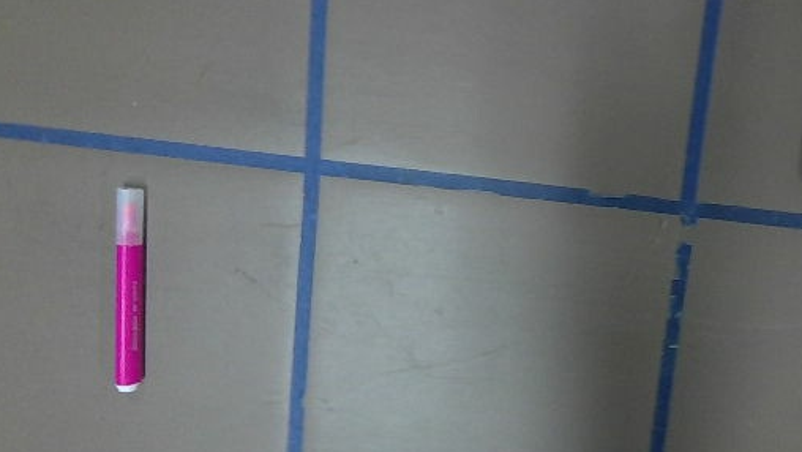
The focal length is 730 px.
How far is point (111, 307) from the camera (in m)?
0.481
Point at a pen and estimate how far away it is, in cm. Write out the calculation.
Location: (130, 253)
Endpoints: (129, 188), (129, 391)
Size in the image = 391 − 188 = 203 px
Actual size ≈ 13.3 cm
Distance = focal length × actual size ÷ size in the image = 730 × 13.3 ÷ 203 = 47.8 cm
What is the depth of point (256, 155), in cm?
46.5
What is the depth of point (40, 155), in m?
0.466
